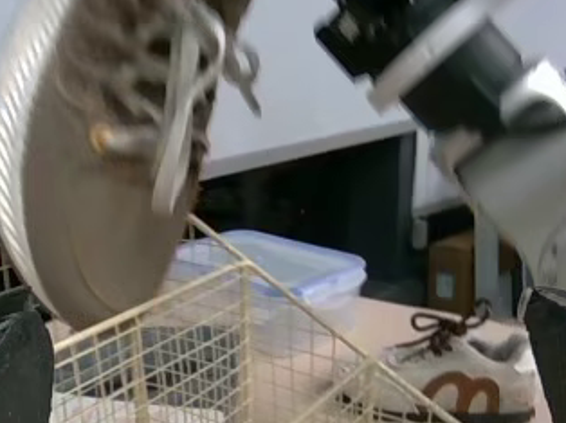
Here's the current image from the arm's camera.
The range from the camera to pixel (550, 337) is ten centimetres.
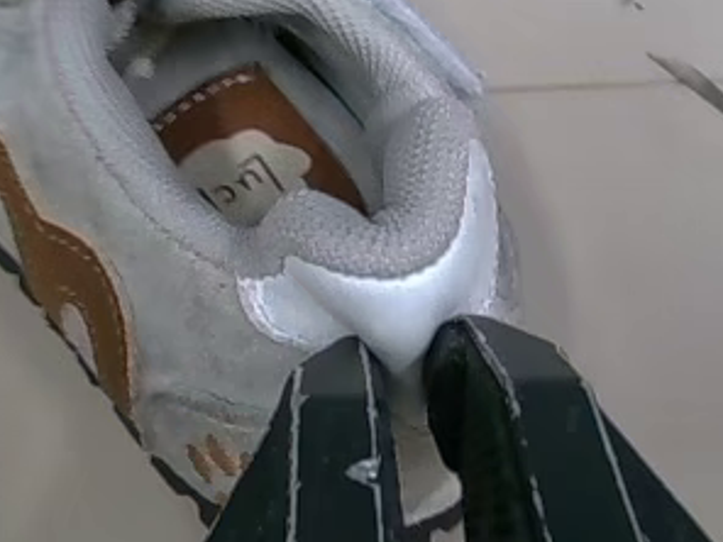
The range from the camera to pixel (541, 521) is seven centimetres.
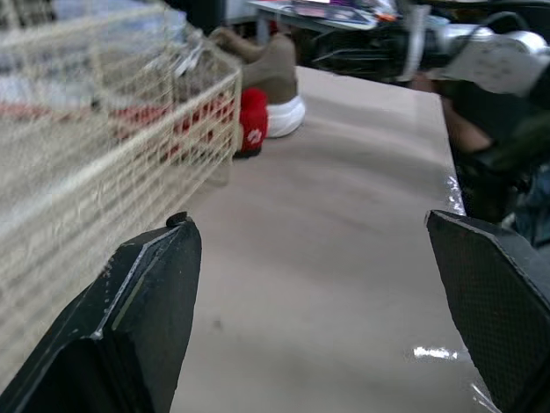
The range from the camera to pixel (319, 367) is twenty centimetres.
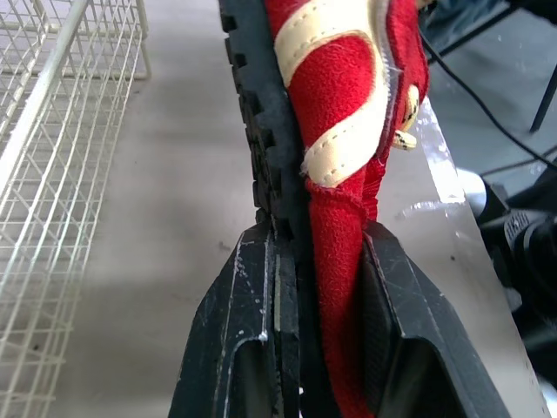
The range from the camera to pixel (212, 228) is twenty-one centimetres.
